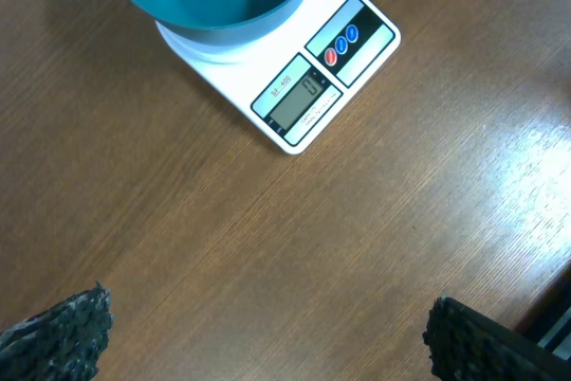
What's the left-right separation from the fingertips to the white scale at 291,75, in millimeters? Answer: Probably 15 millimeters to the right.
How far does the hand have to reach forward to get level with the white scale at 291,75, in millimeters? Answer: Roughly 252 millimeters ahead of the tips.
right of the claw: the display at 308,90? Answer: yes
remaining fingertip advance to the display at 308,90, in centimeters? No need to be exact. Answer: 25 centimeters.
